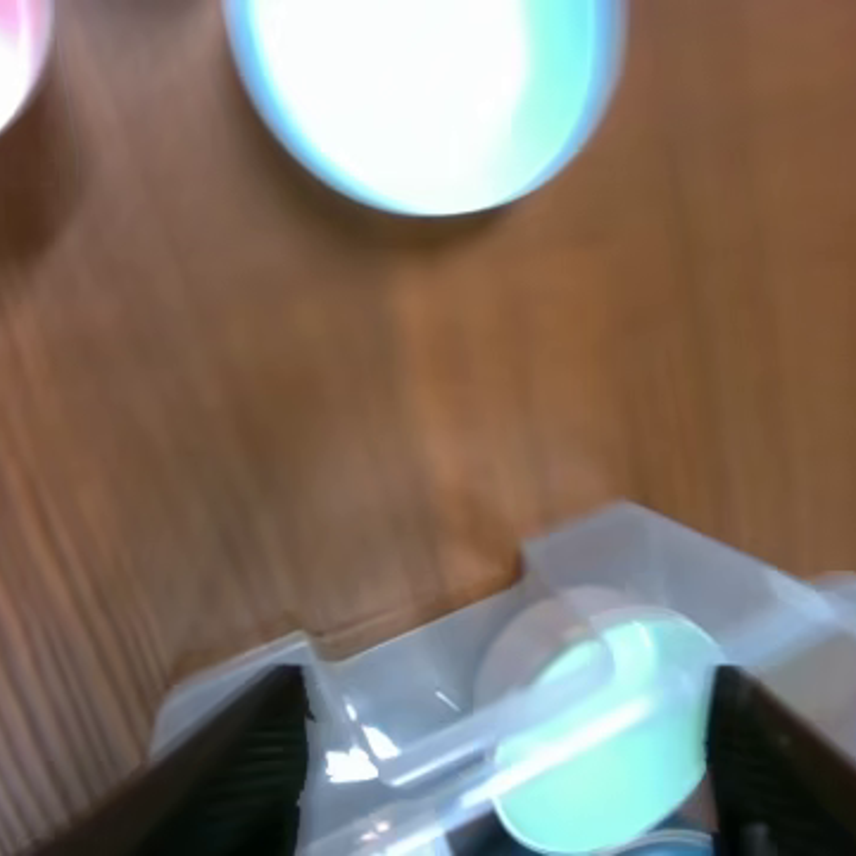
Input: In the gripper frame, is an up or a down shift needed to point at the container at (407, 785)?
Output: down
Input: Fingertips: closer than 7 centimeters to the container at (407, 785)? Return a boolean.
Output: false
